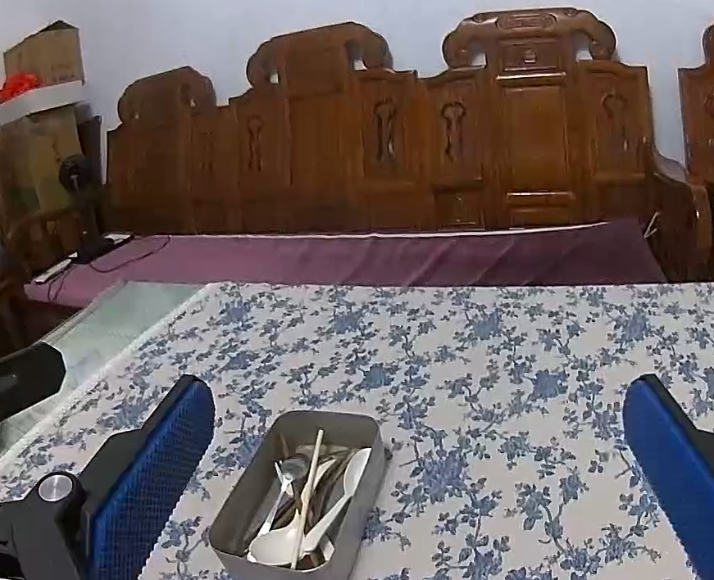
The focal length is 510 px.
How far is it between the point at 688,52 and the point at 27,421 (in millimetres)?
1833

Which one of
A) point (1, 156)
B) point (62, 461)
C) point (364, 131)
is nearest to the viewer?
point (62, 461)

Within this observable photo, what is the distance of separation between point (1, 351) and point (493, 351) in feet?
6.337

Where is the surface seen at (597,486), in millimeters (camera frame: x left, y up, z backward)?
(-235, -206, -443)

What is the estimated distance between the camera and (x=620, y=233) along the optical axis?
4.025 ft

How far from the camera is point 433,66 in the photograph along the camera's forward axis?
145.6 cm

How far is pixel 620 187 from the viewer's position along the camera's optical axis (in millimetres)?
1291

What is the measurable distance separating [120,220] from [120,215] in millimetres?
25

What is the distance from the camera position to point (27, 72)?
1799 mm

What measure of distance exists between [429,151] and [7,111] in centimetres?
180.1

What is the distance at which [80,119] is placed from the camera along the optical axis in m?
2.058

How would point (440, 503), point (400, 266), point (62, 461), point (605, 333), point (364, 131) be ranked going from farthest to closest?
point (364, 131)
point (400, 266)
point (605, 333)
point (62, 461)
point (440, 503)

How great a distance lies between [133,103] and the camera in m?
1.898

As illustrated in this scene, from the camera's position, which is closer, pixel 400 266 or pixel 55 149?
pixel 400 266

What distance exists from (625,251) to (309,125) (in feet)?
3.508

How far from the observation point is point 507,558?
0.398 m

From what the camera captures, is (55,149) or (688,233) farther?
(55,149)

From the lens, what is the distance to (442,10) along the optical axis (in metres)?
1.369

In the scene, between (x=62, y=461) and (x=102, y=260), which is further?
(x=102, y=260)

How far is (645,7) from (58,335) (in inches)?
69.48

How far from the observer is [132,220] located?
202.0 centimetres

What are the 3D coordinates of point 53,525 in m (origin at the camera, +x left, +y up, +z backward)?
(0.053, -0.041, -0.068)

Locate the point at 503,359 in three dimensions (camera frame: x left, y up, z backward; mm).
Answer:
(-202, -99, -679)
